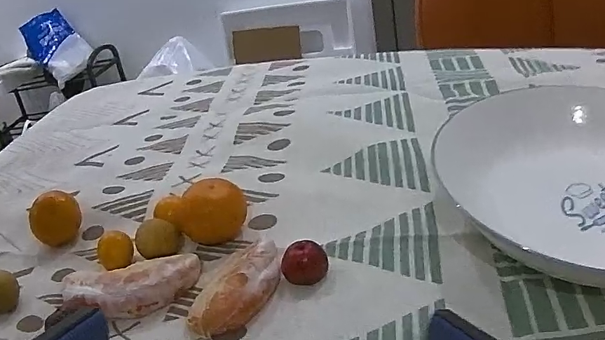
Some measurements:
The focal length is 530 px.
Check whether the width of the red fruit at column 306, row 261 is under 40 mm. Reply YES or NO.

YES

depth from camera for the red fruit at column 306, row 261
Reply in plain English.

277 mm.

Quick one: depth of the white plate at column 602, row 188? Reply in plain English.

Roughly 289 mm.

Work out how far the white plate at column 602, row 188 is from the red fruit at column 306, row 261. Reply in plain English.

It's about 200 mm.

